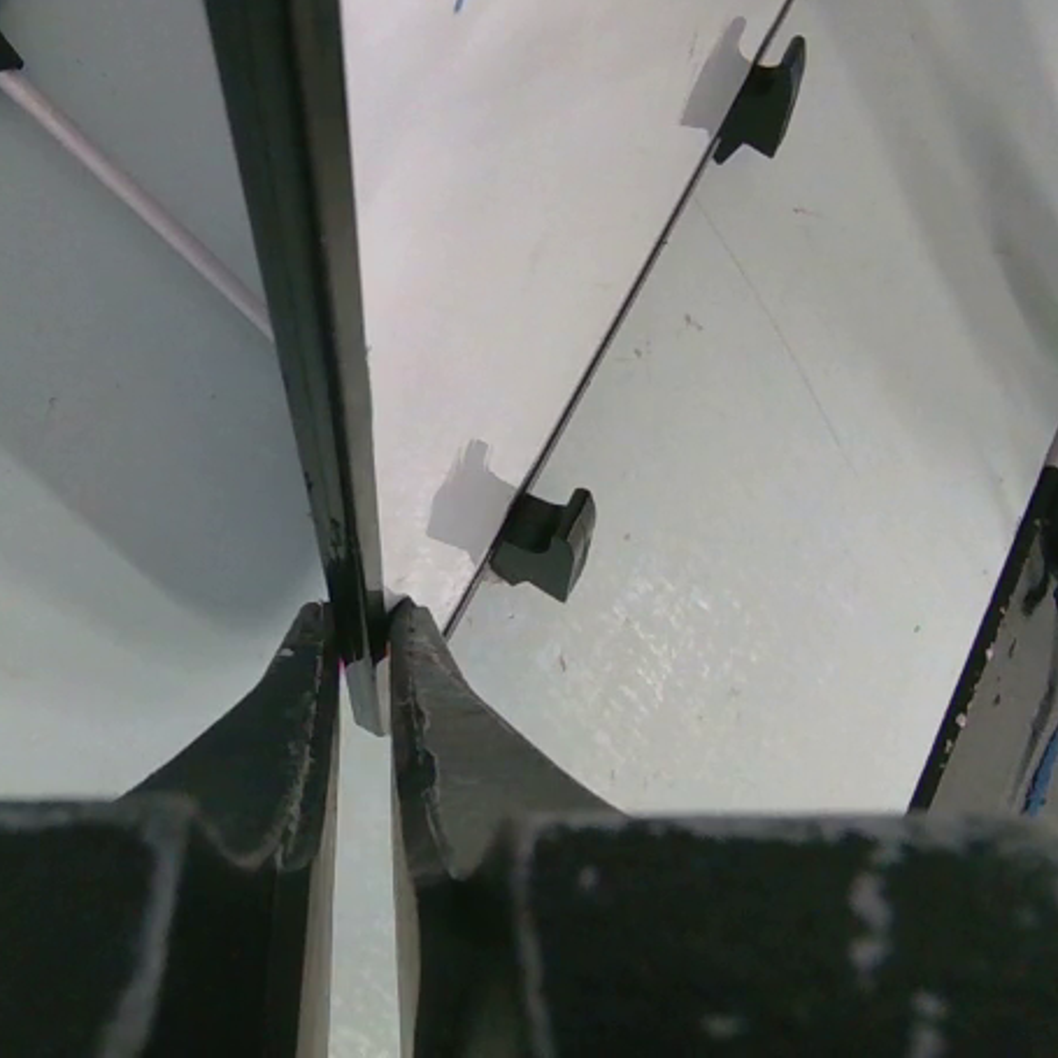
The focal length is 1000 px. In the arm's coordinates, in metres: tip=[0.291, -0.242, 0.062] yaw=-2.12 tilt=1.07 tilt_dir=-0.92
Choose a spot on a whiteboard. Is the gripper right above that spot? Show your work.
Whiteboard: pixel (522, 75)
Where the gripper would land: (207, 620)
Gap right in the image ≈ 0.076 m
Gap up in the image ≈ 0.129 m
Image right, in the arm's axes = (cos(yaw), sin(yaw)) = (cos(-2.12), sin(-2.12)) = (-0.522, -0.853)
Image up, in the arm's axes = (-sin(yaw), cos(yaw)) = (0.853, -0.522)
Move = gap right * image right + gap up * image up = 0.076 * (-0.522, -0.853) + 0.129 * (0.853, -0.522) = (0.070, -0.132) m
Target = tip + move = (0.291, -0.242) + (0.070, -0.132) = (0.361, -0.374) m
Distance to move = sqrt(0.070^2 + (-0.132)^2) = 0.149 m
Lined up (within 0.02 m)? 0.149 >= 0.02, so no
